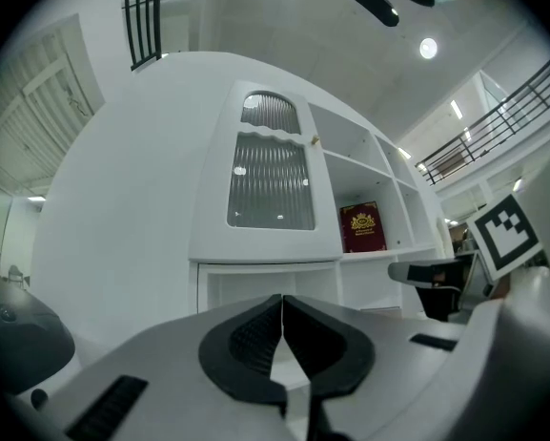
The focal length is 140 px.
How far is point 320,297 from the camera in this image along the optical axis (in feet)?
1.080

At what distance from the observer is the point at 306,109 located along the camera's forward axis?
460 mm

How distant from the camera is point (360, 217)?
0.559 m

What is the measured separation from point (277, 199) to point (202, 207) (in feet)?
0.488

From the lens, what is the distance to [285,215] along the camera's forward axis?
292 millimetres

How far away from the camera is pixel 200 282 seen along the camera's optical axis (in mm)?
216

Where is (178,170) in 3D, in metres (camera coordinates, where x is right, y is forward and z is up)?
(-0.413, 0.541, 0.216)

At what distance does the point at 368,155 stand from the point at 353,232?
43.5cm

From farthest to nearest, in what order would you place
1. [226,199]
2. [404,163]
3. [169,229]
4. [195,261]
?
[404,163], [169,229], [226,199], [195,261]

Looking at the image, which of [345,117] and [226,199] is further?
[345,117]

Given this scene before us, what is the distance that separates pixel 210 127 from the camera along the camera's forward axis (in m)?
0.667

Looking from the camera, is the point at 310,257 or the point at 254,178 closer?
the point at 310,257

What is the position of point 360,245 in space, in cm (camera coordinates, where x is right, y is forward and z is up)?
(35.1, 52.9, -10.3)

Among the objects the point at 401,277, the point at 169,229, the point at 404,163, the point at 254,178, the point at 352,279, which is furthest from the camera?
the point at 404,163

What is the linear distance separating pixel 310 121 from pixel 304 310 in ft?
1.768

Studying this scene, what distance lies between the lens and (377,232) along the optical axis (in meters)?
0.508

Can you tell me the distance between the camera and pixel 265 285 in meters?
0.463

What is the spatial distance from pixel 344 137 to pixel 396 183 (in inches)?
14.57

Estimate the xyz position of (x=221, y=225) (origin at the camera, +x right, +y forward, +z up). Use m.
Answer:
(-0.092, 0.242, -0.009)

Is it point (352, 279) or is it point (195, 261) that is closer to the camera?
point (195, 261)

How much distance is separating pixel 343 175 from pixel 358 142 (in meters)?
0.382

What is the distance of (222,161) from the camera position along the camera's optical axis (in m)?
0.286

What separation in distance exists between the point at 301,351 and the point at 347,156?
38.33 inches
